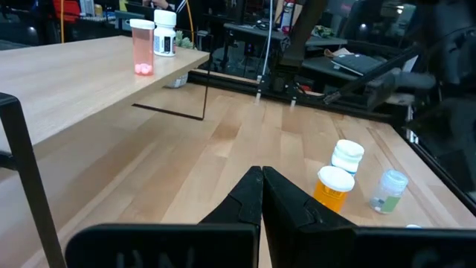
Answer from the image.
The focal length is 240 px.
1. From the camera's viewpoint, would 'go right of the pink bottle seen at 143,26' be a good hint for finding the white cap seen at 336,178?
yes
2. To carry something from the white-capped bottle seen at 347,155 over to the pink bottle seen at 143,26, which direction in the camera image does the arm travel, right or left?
left
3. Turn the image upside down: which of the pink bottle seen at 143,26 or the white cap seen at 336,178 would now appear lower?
the pink bottle
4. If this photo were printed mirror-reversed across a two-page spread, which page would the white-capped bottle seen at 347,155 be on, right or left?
left
